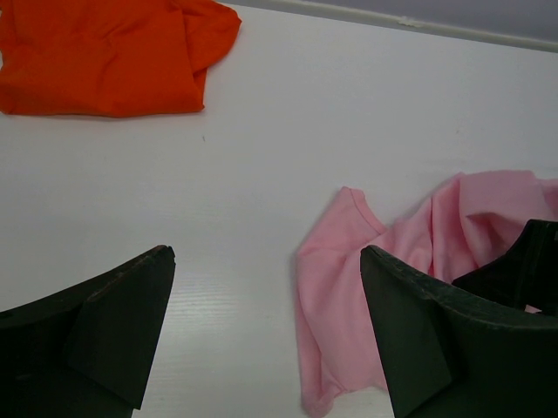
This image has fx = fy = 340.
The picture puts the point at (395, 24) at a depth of 22.3 in.
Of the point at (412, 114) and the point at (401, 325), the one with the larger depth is the point at (412, 114).
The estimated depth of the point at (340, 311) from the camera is 14.9 in.
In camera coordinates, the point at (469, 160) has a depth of 19.0 in.
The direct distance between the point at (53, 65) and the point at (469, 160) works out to 21.7 in.
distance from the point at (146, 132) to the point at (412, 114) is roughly 14.5 in
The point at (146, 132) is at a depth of 16.4 in.
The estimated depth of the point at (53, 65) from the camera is 15.5 in.
